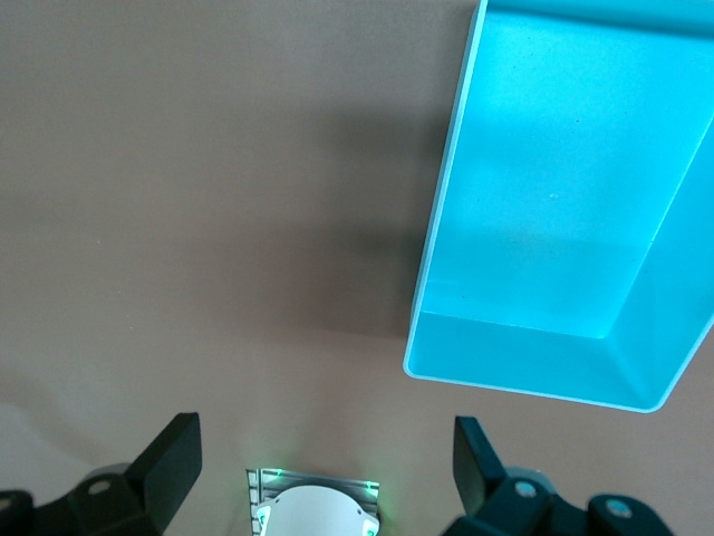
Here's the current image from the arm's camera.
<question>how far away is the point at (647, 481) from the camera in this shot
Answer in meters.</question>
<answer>Its depth is about 0.58 m.</answer>
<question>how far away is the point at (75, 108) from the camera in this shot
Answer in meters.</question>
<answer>Its depth is about 0.41 m.</answer>
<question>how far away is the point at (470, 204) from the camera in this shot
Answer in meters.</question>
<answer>Its depth is about 0.43 m.</answer>
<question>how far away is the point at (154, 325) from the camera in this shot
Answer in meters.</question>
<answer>Its depth is about 0.53 m.</answer>
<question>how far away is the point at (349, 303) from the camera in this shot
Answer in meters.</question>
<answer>Its depth is about 0.49 m.</answer>
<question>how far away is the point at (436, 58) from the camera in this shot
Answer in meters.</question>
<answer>Its depth is about 0.37 m.</answer>
